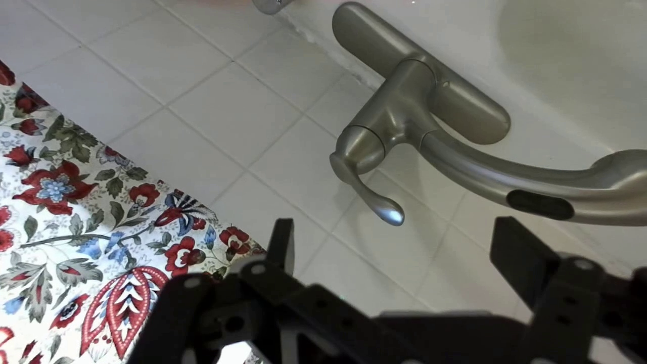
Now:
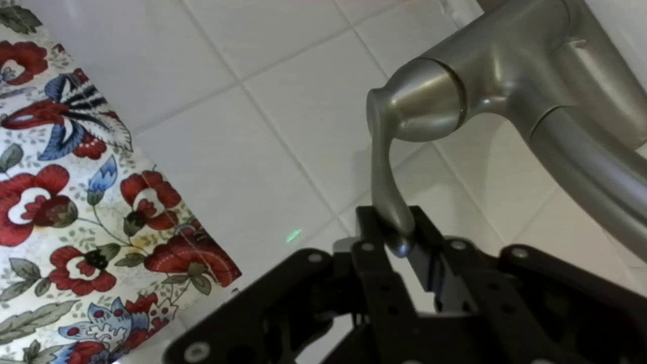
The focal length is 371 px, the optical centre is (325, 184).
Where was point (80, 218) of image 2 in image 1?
[207, 257]
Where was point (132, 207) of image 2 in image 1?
[228, 246]
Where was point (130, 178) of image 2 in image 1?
[222, 232]
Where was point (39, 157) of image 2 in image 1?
[178, 235]
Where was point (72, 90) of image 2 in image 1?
[178, 200]
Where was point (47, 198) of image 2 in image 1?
[189, 252]
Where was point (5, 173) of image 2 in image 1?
[167, 246]
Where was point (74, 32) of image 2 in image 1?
[147, 170]
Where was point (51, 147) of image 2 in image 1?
[182, 229]
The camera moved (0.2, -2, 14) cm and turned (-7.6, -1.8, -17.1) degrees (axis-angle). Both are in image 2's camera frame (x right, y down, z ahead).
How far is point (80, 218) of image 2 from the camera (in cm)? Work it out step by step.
In image 1: (207, 257)
Lens distortion: small
Corrected for the turn = (207, 257) rotated by (7.6, 1.8, 17.1) degrees = (212, 172)
Disparity in x = 212 - 80 = 132 px
Pixels from centre = 212 - 325 = -113 px
Depth = (focal length × move right - pixels from centre × move ahead) / disparity = (371 × 0.2 - (-113) × 14) / 132 = (74.2 - (-1582)) / 132 = 1656.2 / 132 = 12.5 cm
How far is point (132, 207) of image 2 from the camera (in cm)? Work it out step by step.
In image 1: (228, 246)
Lens distortion: small
Corrected for the turn = (228, 246) rotated by (7.6, 1.8, 17.1) degrees = (234, 168)
Disparity in x = 234 - 132 = 102 px
Pixels from centre = 234 - 325 = -91 px
Depth = (focal length × move right - pixels from centre × move ahead) / disparity = (371 × 0.2 - (-91) × 14) / 102 = (74.2 - (-1274)) / 102 = 1348.2 / 102 = 13.2 cm
